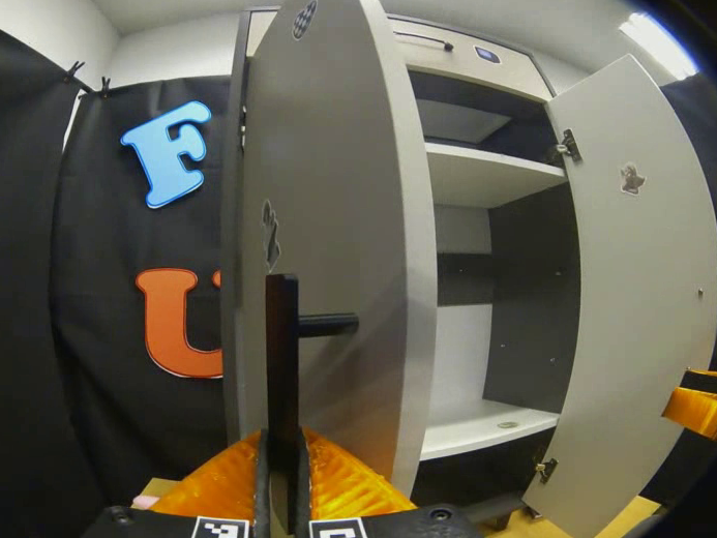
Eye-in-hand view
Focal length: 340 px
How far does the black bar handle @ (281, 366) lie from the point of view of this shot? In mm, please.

~106 mm

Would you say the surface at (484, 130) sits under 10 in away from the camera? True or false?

false

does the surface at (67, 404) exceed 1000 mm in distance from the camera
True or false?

false

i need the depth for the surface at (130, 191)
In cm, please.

~62.7 cm

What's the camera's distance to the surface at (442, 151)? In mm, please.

~368 mm

